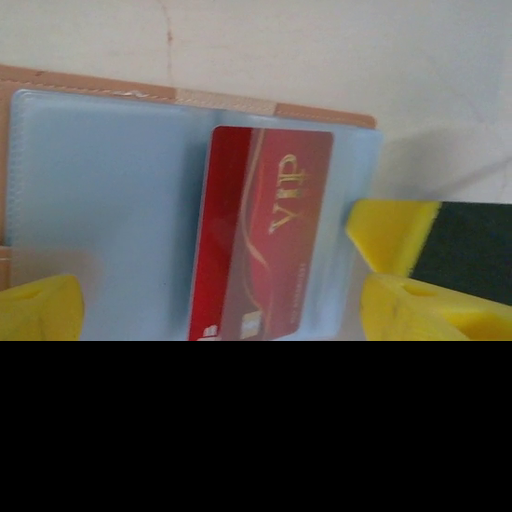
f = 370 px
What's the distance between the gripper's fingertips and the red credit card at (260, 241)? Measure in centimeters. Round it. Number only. 4
